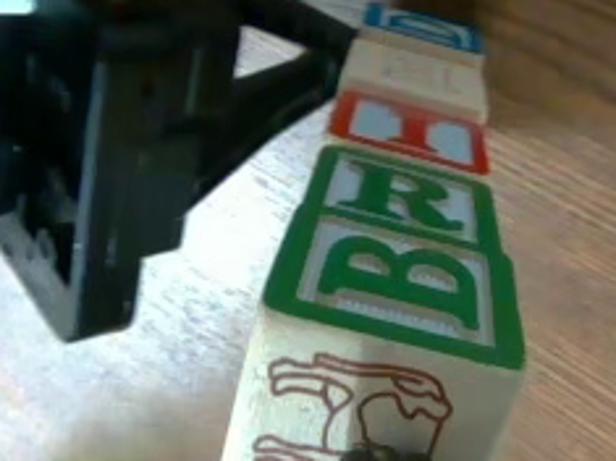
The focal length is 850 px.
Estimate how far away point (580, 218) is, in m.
0.220
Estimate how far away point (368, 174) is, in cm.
13.3
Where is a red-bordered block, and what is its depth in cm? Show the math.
Pixel: (376, 121)
Endpoints: (334, 111), (486, 150)
Size in the image = √((486 − 334)² + (150 − 111)²) = 157 px
Physical size ≈ 2.8 cm
Depth = focal length × physical size ÷ size in the image = 850 × 2.8 ÷ 157 = 15.2 cm
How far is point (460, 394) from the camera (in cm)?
9.6
